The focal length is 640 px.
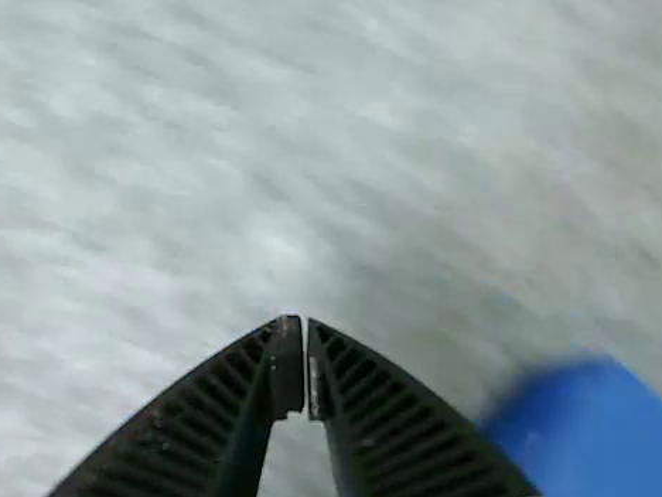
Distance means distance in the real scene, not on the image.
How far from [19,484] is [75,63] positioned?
9.6cm

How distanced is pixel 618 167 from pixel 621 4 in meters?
0.03

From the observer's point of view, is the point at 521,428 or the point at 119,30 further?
the point at 521,428

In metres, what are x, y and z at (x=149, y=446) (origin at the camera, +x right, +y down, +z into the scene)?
(-0.026, 0.028, 0.092)

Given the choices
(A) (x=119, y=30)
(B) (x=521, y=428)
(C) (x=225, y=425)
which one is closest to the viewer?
(C) (x=225, y=425)

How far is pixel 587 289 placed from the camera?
14.9 centimetres

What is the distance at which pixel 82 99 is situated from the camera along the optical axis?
0.419ft

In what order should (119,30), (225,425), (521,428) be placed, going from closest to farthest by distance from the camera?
1. (225,425)
2. (119,30)
3. (521,428)

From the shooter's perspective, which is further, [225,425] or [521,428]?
[521,428]

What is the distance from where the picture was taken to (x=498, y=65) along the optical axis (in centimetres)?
13.2

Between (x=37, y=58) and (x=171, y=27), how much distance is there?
1.05 inches

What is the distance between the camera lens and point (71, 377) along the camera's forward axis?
0.471ft

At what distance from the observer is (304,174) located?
13.6 cm

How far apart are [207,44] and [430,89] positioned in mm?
46

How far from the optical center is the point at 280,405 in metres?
0.12

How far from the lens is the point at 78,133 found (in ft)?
0.42

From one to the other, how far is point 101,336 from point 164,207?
1.28 inches

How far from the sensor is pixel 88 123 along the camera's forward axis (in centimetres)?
12.9

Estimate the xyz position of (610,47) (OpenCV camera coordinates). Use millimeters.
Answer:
(58, -42, 133)

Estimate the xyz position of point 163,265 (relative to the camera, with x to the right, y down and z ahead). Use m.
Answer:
(-0.036, 0.004, 0.139)

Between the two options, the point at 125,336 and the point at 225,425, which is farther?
the point at 125,336

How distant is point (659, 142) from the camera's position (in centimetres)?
14.0
